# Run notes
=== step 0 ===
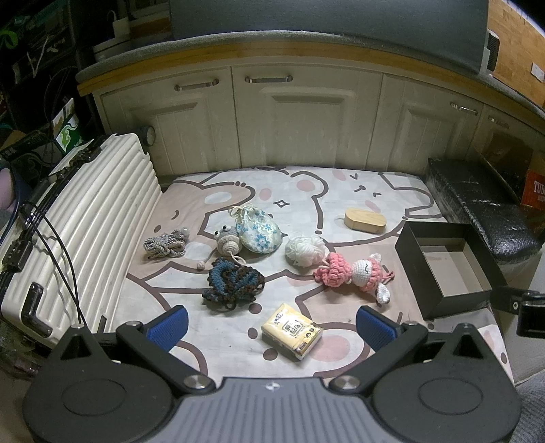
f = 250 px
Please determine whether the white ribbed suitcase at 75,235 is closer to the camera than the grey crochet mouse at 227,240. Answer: yes
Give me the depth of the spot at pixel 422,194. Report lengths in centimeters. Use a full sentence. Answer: The camera's distance to the spot at pixel 422,194 comes out to 60.3 centimeters.
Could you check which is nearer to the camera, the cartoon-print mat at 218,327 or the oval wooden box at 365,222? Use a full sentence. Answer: Out of the cartoon-print mat at 218,327 and the oval wooden box at 365,222, closest to the camera is the cartoon-print mat.
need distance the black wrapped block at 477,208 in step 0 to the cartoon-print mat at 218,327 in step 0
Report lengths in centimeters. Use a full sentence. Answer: The black wrapped block at 477,208 in step 0 and the cartoon-print mat at 218,327 in step 0 sit about 61.7 centimeters from each other.
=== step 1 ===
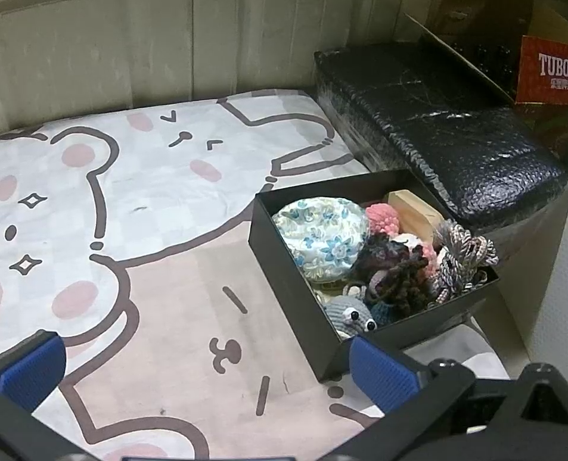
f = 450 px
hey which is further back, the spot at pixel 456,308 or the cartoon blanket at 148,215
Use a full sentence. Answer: As for the spot at pixel 456,308 and the cartoon blanket at 148,215, the farther away is the cartoon blanket at 148,215.
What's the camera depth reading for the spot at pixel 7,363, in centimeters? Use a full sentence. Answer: The spot at pixel 7,363 lies at roughly 9.6 centimeters from the camera.
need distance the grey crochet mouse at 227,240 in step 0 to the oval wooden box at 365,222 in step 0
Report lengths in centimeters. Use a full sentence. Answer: The direct distance between the grey crochet mouse at 227,240 in step 0 and the oval wooden box at 365,222 in step 0 works out to 27.8 centimeters.
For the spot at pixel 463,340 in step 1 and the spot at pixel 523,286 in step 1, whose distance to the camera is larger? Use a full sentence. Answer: Looking at the spot at pixel 463,340 in step 1 and the spot at pixel 523,286 in step 1, the one further back is the spot at pixel 523,286 in step 1.
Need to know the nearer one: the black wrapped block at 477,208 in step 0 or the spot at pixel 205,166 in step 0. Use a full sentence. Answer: Of the black wrapped block at 477,208 in step 0 and the spot at pixel 205,166 in step 0, the shallower in depth is the black wrapped block at 477,208 in step 0.
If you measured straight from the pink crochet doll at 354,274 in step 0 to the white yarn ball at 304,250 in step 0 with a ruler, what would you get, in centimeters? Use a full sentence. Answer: Between the pink crochet doll at 354,274 in step 0 and the white yarn ball at 304,250 in step 0, the distance is 9.3 centimeters.
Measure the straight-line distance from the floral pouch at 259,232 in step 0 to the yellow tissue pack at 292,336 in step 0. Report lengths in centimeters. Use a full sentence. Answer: The distance separating the floral pouch at 259,232 in step 0 and the yellow tissue pack at 292,336 in step 0 is roughly 20.1 centimeters.
